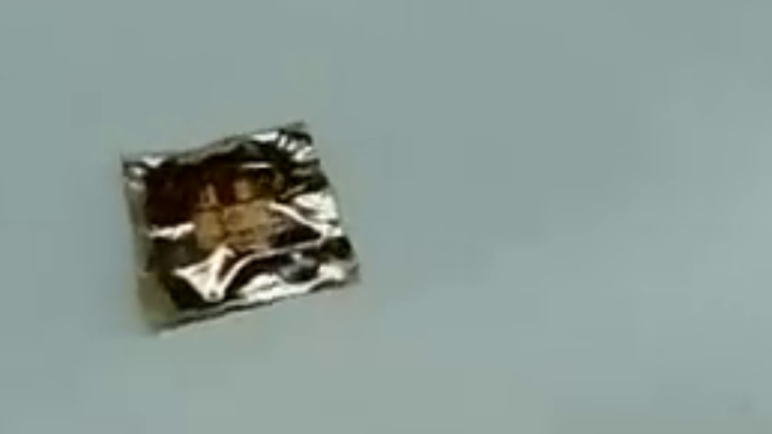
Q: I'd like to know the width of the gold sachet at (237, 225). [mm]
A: about 63 millimetres
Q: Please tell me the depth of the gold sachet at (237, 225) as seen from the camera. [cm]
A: about 19.2 centimetres
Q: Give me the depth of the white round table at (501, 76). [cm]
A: about 24.3 centimetres
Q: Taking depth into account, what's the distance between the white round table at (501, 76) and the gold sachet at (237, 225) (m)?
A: about 0.124 metres
